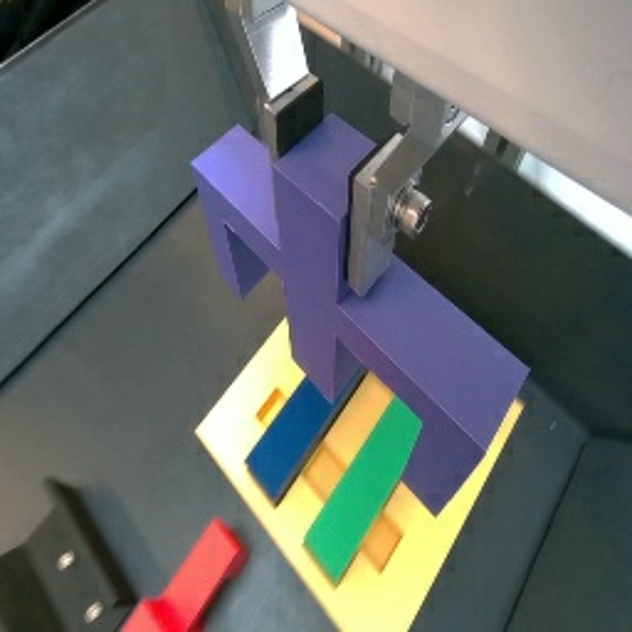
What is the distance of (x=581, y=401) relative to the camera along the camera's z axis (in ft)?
1.346

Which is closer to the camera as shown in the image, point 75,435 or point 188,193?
point 75,435

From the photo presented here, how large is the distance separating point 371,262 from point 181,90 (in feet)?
1.679

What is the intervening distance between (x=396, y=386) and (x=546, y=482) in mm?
360

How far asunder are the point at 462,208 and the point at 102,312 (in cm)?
44.9

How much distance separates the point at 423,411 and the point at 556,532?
1.112ft

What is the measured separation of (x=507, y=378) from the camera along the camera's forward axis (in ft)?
0.431

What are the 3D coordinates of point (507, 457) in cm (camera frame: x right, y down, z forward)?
(21.5, 11.6, 41.5)

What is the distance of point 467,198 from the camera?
1.345 feet

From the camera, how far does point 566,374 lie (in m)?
0.409

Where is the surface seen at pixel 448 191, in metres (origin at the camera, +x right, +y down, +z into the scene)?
(0.153, -0.102, 0.422)

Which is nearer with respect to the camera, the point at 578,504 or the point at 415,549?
the point at 415,549

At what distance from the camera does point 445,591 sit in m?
0.371

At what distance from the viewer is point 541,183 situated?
1.303ft

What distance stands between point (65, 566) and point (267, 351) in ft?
0.841

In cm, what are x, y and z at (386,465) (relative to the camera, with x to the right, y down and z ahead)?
(6.8, 9.9, 33.7)

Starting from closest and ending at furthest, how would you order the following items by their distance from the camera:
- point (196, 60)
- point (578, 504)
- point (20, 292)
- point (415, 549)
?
point (415, 549) < point (578, 504) < point (20, 292) < point (196, 60)

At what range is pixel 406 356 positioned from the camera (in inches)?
5.37

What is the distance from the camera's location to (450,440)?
134 mm

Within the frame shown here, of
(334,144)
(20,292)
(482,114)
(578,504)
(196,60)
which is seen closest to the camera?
(482,114)

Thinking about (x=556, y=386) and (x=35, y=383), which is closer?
(x=556, y=386)

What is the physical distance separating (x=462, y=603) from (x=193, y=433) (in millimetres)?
306

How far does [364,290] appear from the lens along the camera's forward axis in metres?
0.139
